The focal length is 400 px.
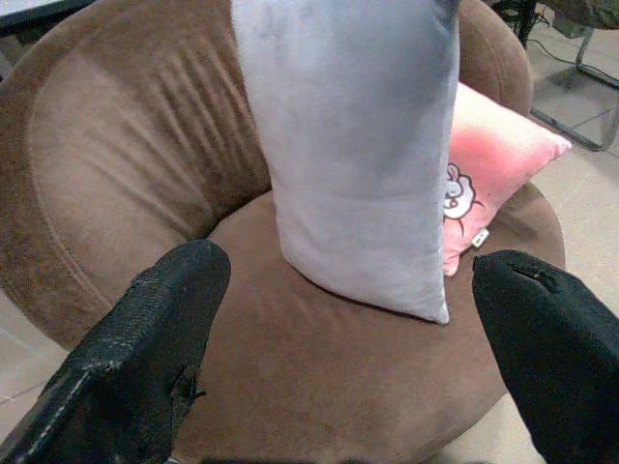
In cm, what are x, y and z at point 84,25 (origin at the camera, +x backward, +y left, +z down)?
(-59.4, 35.5, -31.4)

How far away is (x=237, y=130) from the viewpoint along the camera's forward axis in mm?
709

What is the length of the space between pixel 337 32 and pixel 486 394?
465mm

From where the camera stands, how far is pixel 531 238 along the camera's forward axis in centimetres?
64.9

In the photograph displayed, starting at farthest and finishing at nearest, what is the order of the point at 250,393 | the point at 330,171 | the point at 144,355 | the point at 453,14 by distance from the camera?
the point at 250,393, the point at 330,171, the point at 453,14, the point at 144,355

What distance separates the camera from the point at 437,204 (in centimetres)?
45.1

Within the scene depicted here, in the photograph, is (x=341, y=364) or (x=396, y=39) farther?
(x=341, y=364)

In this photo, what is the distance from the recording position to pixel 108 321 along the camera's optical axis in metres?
0.07

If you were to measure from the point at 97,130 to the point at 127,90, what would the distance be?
8.9 centimetres

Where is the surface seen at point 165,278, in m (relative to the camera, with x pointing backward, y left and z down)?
(-0.075, 0.029, 0.009)

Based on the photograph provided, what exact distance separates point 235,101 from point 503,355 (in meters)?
0.68

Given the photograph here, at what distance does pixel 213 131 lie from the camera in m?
0.69

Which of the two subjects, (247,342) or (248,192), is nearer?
(247,342)

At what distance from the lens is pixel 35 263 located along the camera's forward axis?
17.65 inches

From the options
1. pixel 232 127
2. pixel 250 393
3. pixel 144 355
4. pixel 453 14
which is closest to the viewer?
pixel 144 355

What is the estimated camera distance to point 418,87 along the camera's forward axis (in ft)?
1.17

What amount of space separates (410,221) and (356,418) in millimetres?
254

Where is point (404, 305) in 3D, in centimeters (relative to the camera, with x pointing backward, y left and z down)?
(-53.3, -11.9, 10.1)

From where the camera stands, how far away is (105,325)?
2.61 inches

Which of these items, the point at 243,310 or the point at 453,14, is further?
the point at 243,310

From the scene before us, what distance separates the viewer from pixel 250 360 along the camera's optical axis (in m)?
0.54

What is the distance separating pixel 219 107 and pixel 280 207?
0.26 m
